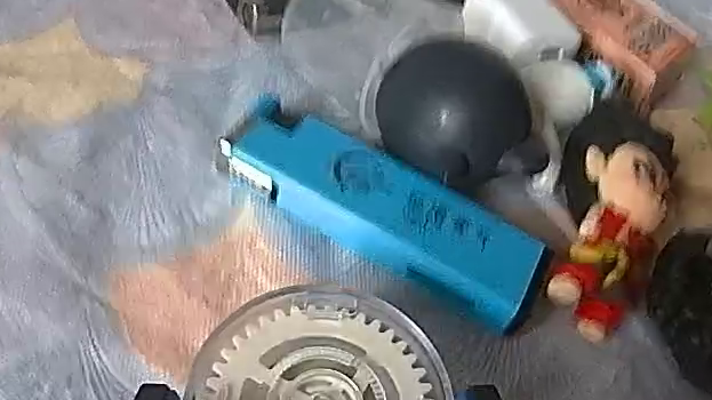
Cutting the print down the middle and keeping only the right piece, would you still have most of the red-clad figurine?
Yes.
For a person facing the camera, which one is on their left, the red-clad figurine or the blue lighter?
The red-clad figurine.
